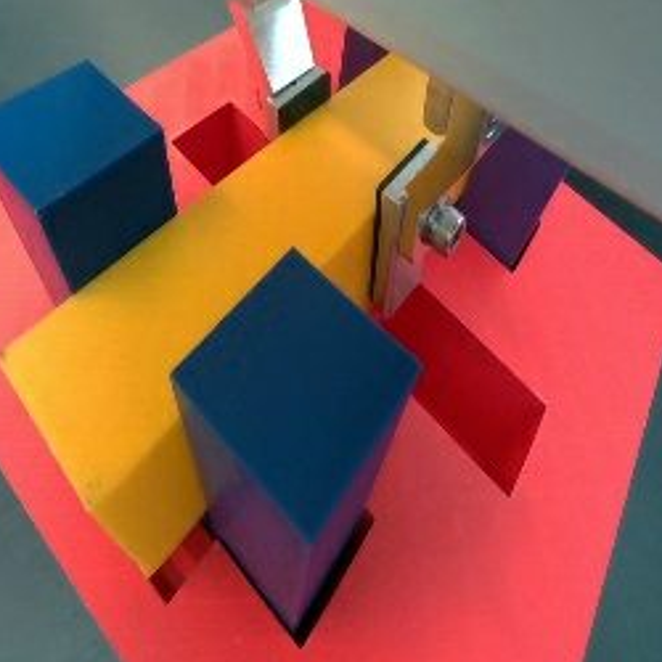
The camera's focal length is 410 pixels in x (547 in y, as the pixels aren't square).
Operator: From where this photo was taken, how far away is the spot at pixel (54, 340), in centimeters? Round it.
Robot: 8 cm
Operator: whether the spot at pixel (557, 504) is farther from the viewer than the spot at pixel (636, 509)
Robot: no
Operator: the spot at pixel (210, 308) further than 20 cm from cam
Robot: no
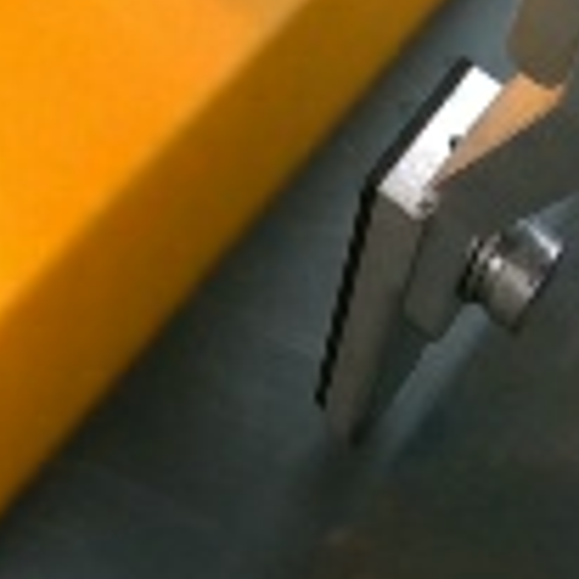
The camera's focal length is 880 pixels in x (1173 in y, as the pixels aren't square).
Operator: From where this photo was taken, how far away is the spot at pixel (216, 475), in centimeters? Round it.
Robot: 14 cm
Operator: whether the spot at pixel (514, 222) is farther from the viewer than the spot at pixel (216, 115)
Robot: no
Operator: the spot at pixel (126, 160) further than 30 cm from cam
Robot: no
